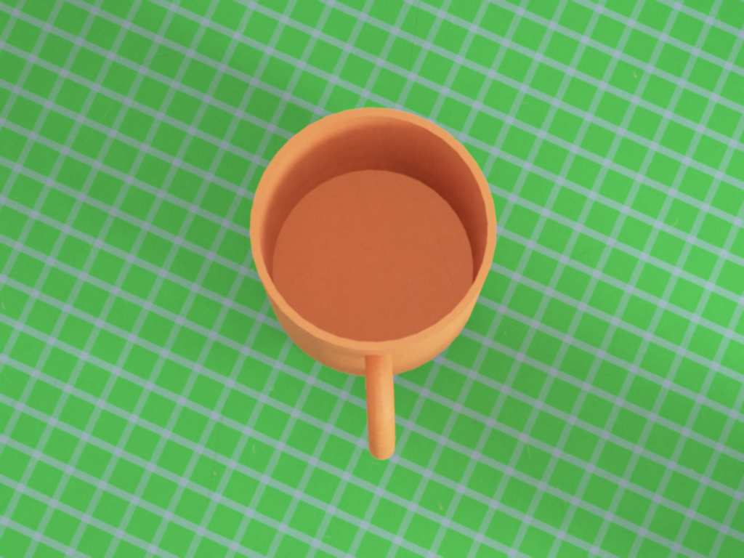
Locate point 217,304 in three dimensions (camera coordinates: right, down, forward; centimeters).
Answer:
(-6.4, 1.0, 81.0)

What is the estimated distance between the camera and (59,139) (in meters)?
0.82

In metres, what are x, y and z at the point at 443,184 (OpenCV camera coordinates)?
(0.029, -0.038, 0.785)

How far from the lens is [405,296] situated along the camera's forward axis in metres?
0.81

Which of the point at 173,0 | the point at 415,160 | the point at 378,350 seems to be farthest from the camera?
the point at 173,0

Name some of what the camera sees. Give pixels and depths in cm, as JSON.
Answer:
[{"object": "mug", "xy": [373, 246], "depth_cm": 80.9}]

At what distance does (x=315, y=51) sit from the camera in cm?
82.5

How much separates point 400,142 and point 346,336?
0.310ft

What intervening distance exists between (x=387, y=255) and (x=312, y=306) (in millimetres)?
38

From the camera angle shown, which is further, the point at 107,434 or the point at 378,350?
the point at 107,434

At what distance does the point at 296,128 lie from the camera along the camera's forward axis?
82.0cm

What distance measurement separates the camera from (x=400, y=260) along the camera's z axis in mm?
808

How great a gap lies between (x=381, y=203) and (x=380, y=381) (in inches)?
4.76

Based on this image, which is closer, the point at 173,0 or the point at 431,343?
the point at 431,343

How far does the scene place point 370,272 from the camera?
0.81 m

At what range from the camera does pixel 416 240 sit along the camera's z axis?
810 mm

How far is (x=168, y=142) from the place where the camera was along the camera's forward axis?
819 mm

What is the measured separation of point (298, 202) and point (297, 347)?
2.37 inches
